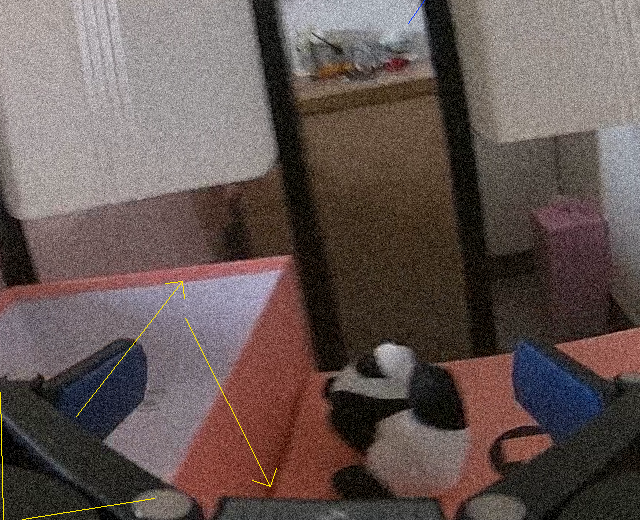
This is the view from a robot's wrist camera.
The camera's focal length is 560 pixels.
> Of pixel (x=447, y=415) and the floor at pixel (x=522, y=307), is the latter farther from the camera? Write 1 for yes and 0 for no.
1
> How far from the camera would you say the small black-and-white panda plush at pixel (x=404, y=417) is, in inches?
11.4 inches
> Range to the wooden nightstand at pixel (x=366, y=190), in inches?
37.2 inches
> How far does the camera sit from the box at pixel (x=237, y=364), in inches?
12.2 inches
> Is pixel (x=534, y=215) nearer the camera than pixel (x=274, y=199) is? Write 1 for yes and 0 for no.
0
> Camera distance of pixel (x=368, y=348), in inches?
41.9 inches
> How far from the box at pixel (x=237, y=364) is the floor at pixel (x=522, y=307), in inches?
43.1 inches
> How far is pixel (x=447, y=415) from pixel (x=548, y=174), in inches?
46.7 inches
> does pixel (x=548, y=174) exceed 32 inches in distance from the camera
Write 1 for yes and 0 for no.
1
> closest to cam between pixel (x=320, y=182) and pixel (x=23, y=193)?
Pixel (x=23, y=193)
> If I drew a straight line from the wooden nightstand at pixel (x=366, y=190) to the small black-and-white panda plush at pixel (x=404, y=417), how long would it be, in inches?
27.0 inches
